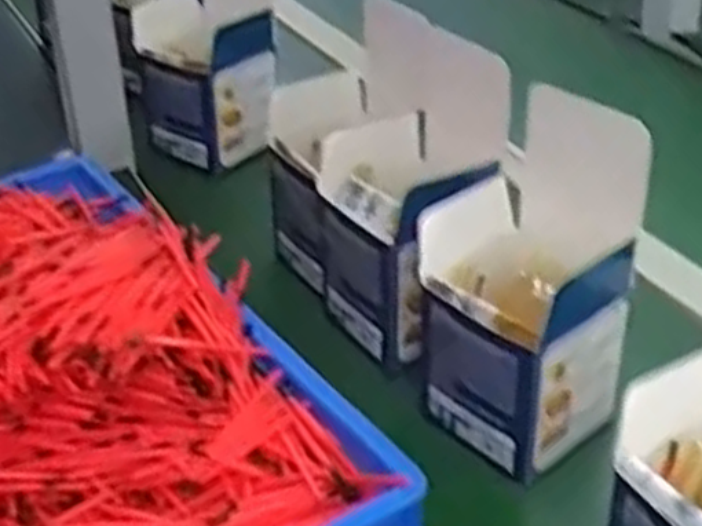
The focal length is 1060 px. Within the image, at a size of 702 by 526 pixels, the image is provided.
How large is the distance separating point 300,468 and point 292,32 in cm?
48.5

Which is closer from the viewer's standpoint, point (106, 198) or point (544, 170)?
point (544, 170)

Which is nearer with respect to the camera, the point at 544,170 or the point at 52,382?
the point at 52,382

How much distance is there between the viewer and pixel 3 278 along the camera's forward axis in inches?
22.60

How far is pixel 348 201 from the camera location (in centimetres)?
66.3

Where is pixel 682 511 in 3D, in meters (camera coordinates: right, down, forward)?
(0.133, 0.099, 0.427)

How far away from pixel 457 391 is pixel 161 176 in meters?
0.473

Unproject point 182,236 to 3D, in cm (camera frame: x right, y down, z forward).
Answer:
(-9.7, -1.6, 61.8)

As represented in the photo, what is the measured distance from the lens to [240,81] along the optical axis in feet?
2.950

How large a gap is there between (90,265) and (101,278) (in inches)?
0.60

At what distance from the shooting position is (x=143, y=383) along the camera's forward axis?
540mm

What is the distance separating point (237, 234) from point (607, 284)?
36.1 centimetres

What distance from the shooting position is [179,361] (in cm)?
55.3

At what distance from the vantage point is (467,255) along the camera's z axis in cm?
60.7

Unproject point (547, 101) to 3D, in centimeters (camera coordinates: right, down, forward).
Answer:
(10.4, -8.6, 56.0)

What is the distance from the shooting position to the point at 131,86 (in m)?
0.931

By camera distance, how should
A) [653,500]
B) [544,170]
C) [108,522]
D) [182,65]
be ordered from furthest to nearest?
[182,65], [544,170], [108,522], [653,500]

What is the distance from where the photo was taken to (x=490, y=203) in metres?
0.603

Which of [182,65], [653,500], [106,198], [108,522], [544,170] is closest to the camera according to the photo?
[653,500]

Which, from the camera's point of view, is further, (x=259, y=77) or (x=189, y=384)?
(x=259, y=77)

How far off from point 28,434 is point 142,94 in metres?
0.453

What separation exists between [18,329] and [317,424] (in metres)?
0.158

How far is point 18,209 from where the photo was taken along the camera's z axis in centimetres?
67.7
